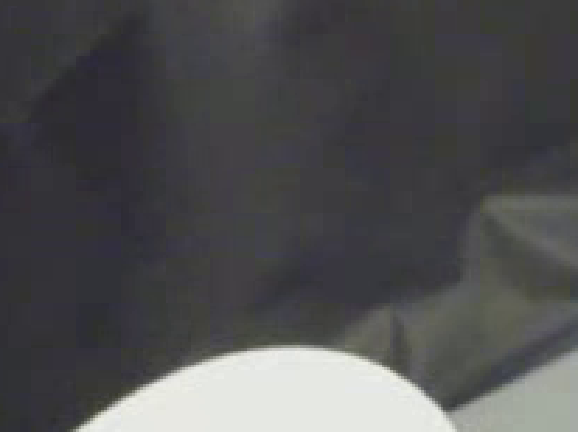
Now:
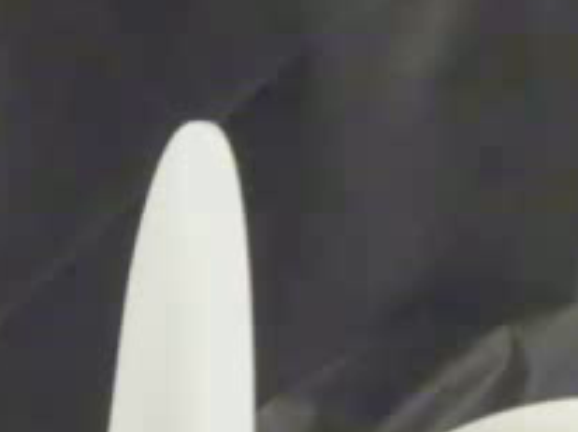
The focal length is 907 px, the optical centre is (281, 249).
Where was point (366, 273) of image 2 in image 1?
[216, 249]
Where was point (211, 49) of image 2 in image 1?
[32, 12]
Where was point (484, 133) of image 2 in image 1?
[330, 91]
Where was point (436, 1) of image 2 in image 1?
out of view
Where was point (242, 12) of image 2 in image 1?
out of view
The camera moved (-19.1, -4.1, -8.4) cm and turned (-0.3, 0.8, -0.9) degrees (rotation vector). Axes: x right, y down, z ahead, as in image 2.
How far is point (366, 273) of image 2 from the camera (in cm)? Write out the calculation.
Match in image 1: (216, 249)
Lens distortion: small
Corrected for the turn = (216, 249) rotated by (0.3, -0.8, 0.9) degrees = (203, 243)
Parallax in x = 203 - 366 = -163 px
Pixels from centre = 203 - 281 = -78 px
Depth = (focal length * move right - pixels from centre * move ahead) / parallax = (907 * (-19.1) - (-78) * (-8.4)) / (-163) = (-17323.7 - 655.2) / (-163) = -17978.9 / (-163) = 110.3 cm
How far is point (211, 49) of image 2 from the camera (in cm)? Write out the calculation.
Match in image 1: (32, 12)
Lens distortion: too large to triangulate
Estimated depth ~ 91.6 cm
